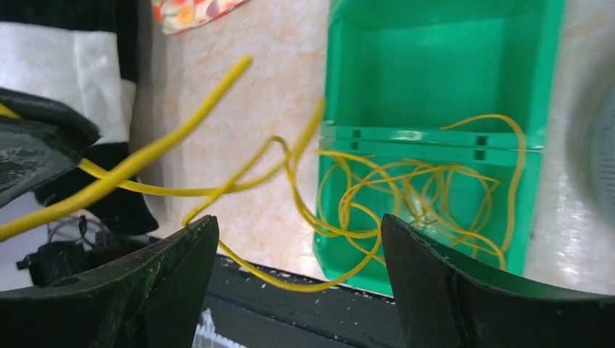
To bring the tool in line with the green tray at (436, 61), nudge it right.
